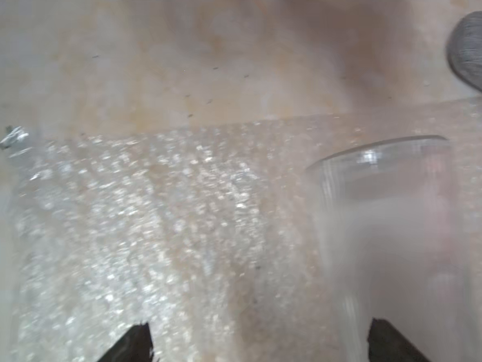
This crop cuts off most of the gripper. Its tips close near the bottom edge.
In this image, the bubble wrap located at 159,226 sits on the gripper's left.
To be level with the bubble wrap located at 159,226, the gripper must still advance ten centimetres.
